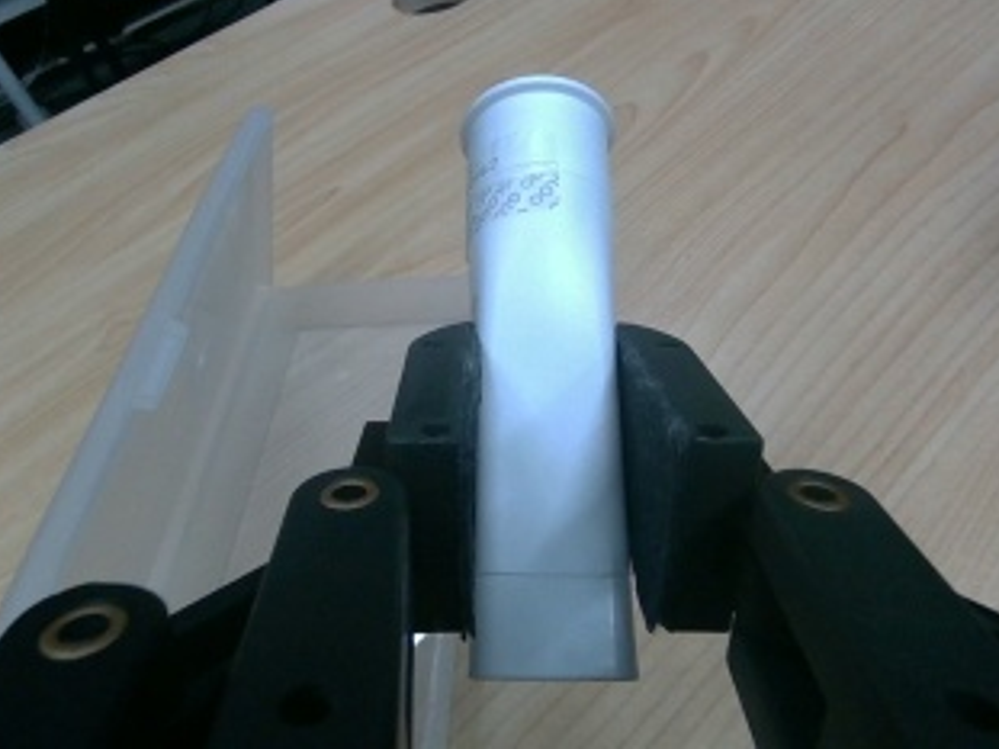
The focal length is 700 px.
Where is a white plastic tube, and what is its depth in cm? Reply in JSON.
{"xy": [541, 281], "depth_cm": 9.6}
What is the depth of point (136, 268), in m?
0.28
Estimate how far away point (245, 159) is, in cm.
16.8
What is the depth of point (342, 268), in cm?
26.5
